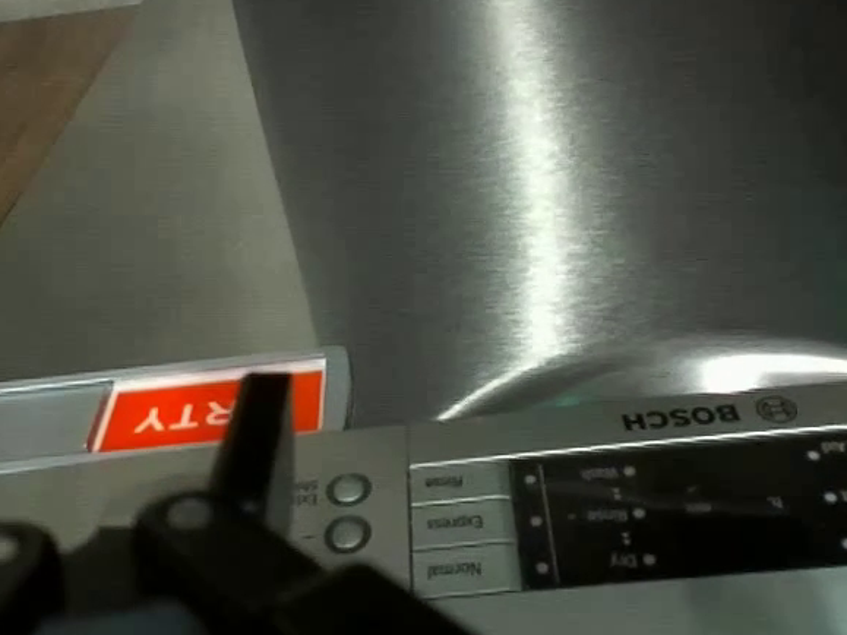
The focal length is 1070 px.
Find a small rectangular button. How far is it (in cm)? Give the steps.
Position in the image: (476, 569)
Edge pixels: (413, 575), (518, 566)
Size in the image = √((518 - 413)² + (575 - 566)²) = 105 px
Physical size ≈ 2.8 cm
Distance = focal length · physical size / size in the image = 1070 · 2.8 / 105 = 28.5 cm
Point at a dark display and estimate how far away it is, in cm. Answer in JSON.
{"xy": [683, 511], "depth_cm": 29.8}
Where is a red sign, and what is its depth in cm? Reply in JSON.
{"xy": [164, 416], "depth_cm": 37.3}
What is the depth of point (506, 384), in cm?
37.2
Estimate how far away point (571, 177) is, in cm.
49.5
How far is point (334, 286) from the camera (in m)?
0.440
